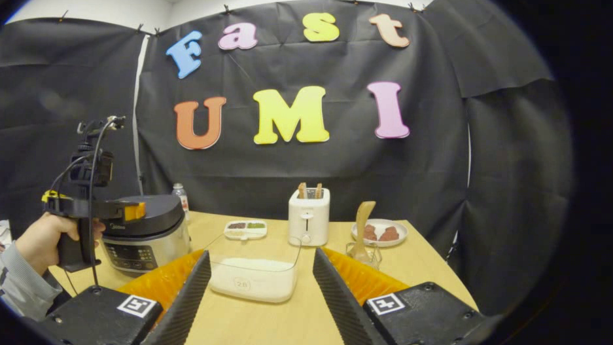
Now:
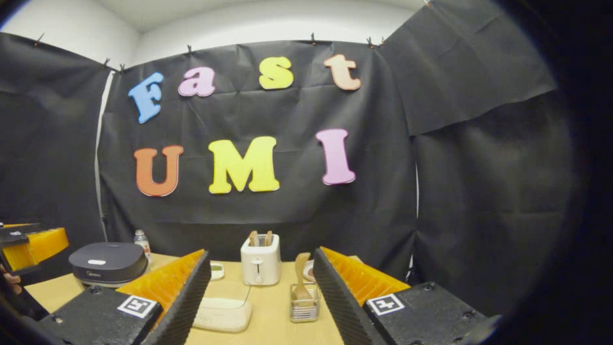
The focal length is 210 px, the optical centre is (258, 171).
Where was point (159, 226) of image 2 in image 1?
[199, 181]
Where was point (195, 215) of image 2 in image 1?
[238, 168]
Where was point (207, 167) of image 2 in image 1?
[251, 117]
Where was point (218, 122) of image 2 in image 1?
[263, 72]
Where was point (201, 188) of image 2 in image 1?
[246, 139]
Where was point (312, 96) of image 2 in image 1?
[360, 50]
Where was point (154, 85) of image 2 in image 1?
[192, 42]
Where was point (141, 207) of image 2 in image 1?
[181, 161]
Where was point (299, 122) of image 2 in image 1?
[349, 73]
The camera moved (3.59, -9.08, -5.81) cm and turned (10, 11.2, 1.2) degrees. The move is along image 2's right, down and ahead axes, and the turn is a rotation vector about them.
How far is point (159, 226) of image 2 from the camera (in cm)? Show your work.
Same point in image 1: (199, 181)
Lens distortion: too large to triangulate
Estimated depth ≈ 103.7 cm
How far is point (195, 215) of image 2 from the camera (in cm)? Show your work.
Same point in image 1: (238, 168)
Lens distortion: too large to triangulate
Estimated depth ≈ 103.7 cm
